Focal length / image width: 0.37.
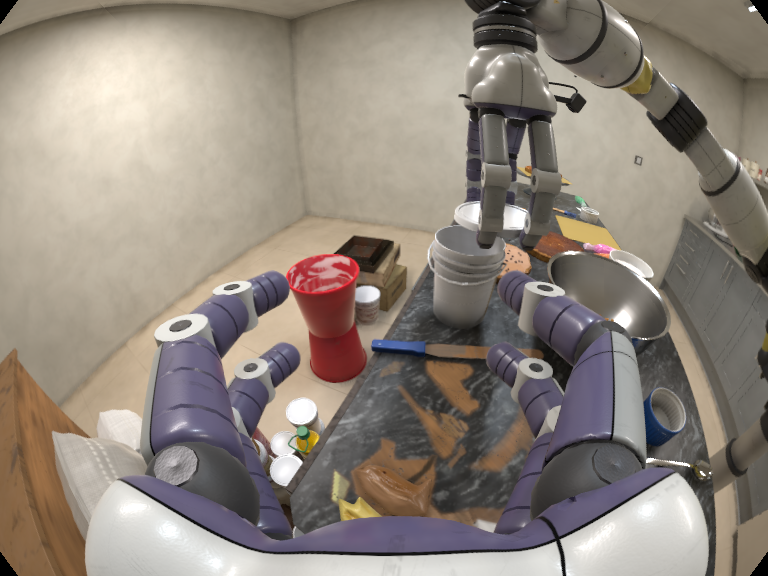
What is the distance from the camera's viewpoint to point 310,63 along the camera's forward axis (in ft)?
7.998

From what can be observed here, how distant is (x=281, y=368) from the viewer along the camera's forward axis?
0.188 m

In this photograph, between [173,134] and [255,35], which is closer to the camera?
[173,134]

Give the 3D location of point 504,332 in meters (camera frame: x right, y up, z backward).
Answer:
(0.220, -0.081, -0.477)

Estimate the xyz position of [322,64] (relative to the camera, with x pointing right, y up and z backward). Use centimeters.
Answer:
(-69.2, 251.6, -240.7)

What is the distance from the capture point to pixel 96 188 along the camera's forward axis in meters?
1.161

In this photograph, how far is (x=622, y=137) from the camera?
1.646 m

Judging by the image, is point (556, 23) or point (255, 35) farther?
point (255, 35)

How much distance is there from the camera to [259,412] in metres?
0.150

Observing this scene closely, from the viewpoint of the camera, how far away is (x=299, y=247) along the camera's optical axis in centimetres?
284.2

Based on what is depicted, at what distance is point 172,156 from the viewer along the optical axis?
1.704 m

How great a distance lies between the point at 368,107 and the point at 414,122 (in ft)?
1.768

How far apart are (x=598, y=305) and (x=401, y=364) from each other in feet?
1.444

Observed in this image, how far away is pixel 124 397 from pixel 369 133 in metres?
3.258

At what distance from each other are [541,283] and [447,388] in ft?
0.909

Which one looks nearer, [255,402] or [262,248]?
[255,402]

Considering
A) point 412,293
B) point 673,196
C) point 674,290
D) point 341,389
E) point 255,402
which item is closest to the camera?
point 255,402

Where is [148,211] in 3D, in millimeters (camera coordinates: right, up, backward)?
(-1911, 621, -1654)

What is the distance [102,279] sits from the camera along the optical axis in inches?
53.96

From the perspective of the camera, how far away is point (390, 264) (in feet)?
6.332

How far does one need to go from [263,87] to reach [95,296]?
259.2 centimetres

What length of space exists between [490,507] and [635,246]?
319.0 centimetres

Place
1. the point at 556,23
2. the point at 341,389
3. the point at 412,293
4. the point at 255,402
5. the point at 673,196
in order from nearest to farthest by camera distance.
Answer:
the point at 255,402 < the point at 556,23 < the point at 412,293 < the point at 341,389 < the point at 673,196
